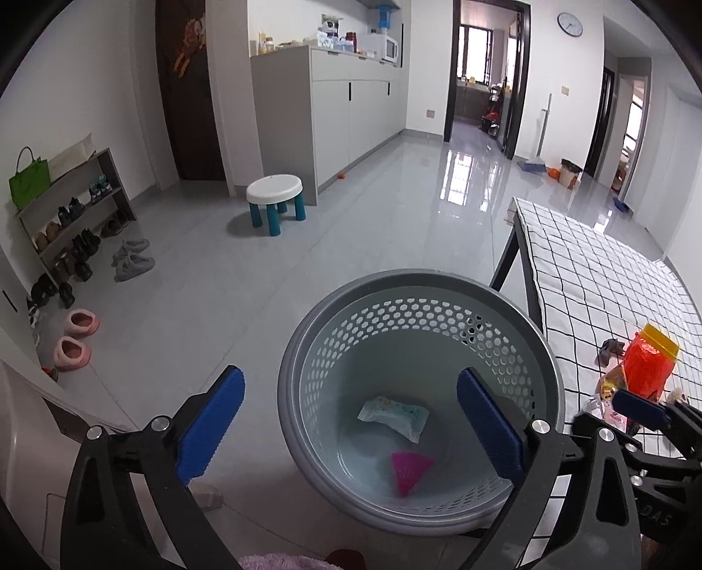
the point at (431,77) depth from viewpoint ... 2.10m.
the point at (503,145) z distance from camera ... 2.51m.
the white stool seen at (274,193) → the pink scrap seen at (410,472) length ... 1.07m.
